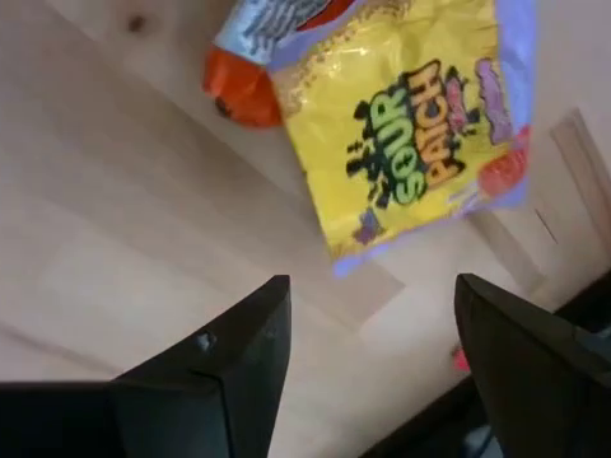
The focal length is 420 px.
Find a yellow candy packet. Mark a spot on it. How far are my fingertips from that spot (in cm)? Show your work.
Where the fingertips would meet: at (385, 298), depth ≈ 10.9 cm
Yellow candy packet: at (396, 94), depth ≈ 10.7 cm
Ahead = object depth − fingertip depth = 10.7 − 10.9 = -0.2 cm
Right of the fingertips ≈ 0.3 cm
Down from the fingertips ≈ -5.3 cm
Straight-line distance = √(ahead² + right² + down²) = √((-0.2)² + 0.3² + (-5.3)²) = 5.3 cm
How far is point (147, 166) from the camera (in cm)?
11.7
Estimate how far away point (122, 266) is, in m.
0.13
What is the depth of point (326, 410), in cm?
20.5
